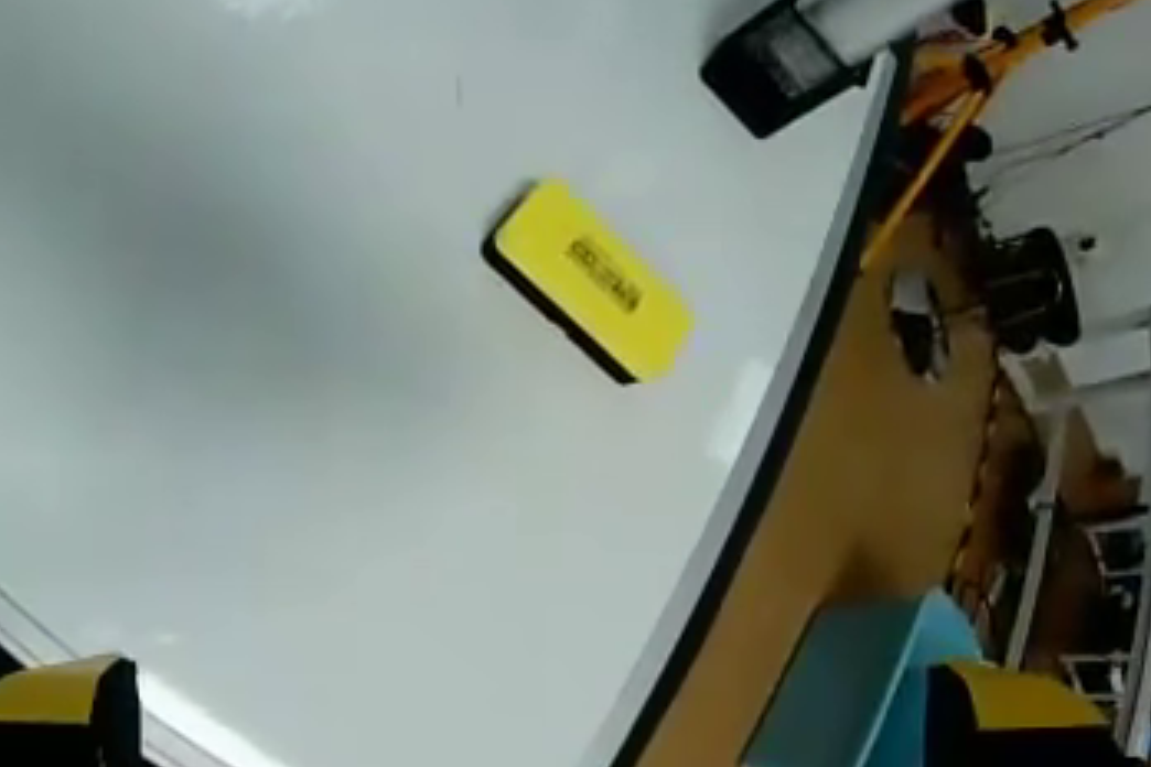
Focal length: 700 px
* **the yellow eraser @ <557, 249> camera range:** 337mm
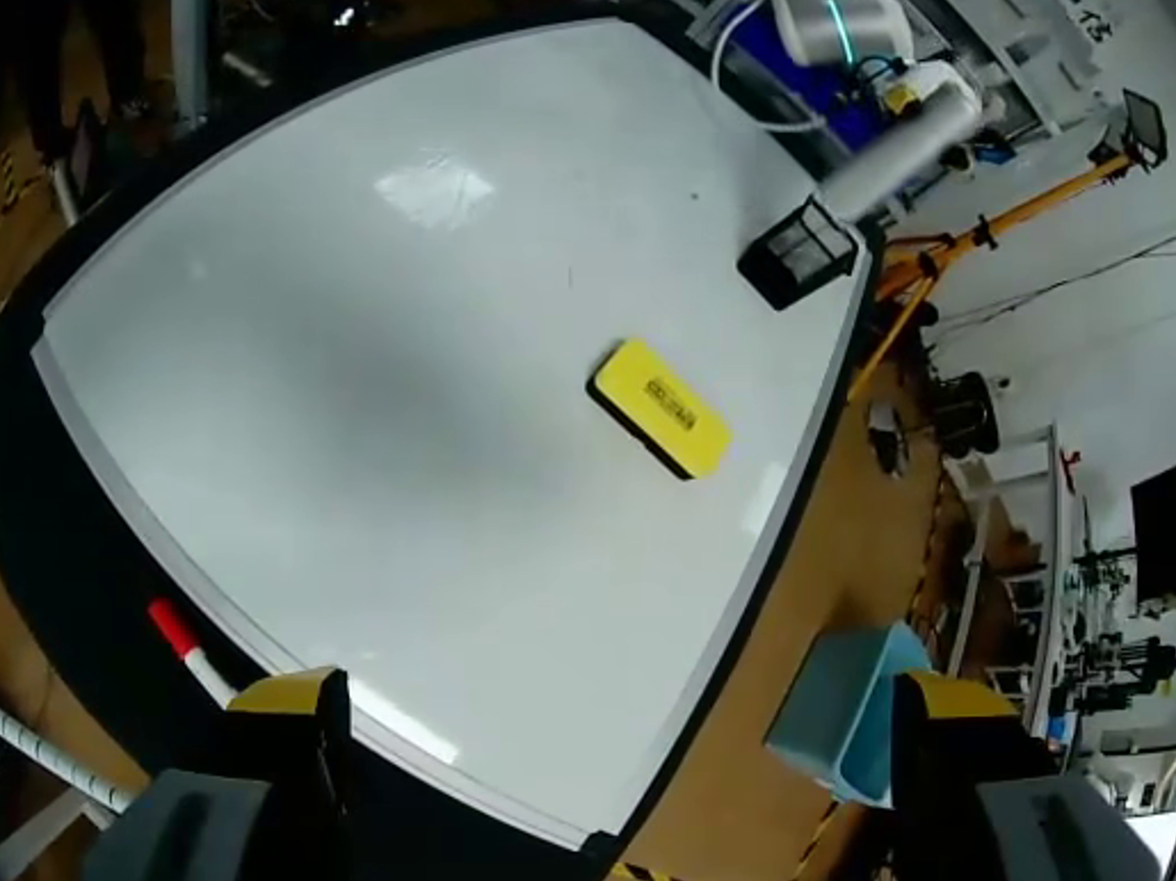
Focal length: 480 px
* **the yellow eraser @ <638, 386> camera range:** 337mm
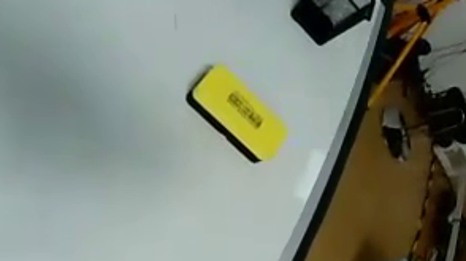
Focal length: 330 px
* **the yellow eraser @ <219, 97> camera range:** 335mm
